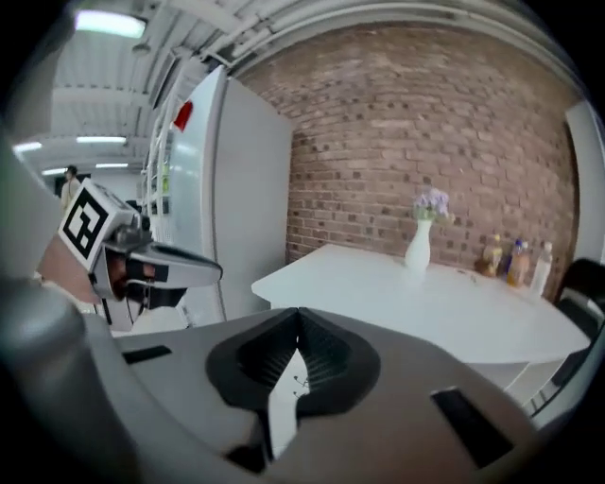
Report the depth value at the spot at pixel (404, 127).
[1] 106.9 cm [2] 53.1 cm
2
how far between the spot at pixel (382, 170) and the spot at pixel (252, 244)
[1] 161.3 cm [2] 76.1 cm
2
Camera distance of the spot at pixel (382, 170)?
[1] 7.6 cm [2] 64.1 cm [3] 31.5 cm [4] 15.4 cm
2
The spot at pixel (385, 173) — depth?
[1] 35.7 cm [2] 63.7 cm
2
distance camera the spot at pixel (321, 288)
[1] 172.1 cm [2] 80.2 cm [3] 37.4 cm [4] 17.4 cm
3
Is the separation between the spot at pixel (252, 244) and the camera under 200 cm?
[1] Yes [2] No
1
